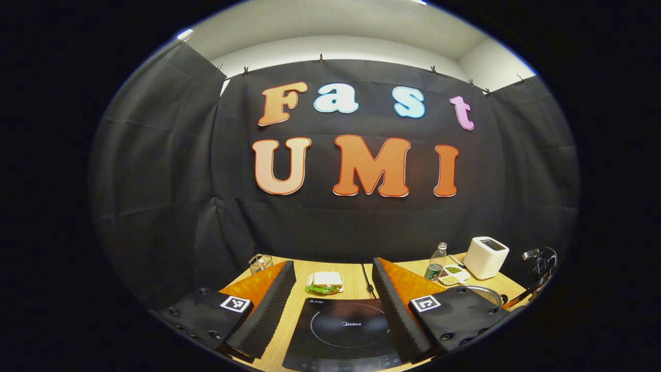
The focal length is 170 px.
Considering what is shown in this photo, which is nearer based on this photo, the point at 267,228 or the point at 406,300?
the point at 406,300

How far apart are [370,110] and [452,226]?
2.563ft

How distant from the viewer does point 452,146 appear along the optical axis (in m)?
0.641

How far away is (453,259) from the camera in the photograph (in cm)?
54.7

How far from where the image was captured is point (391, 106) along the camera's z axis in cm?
69.8

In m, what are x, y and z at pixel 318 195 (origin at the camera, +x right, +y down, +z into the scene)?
(-0.055, 0.041, 0.716)

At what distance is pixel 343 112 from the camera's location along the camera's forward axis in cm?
72.0

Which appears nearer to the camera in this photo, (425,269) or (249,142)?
(425,269)

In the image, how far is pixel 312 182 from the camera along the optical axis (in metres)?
0.716

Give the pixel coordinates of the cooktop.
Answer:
(343, 330)

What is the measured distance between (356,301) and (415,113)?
93.8cm

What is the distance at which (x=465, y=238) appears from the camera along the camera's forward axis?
0.634m

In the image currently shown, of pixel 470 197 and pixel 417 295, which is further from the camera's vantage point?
pixel 470 197

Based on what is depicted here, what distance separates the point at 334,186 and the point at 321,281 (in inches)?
17.11

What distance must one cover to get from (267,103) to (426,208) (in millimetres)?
1049

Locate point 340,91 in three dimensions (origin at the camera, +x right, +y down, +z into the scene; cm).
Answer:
(5.2, -58.6, 74.2)

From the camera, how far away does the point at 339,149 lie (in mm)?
700

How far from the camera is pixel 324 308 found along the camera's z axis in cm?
32.5
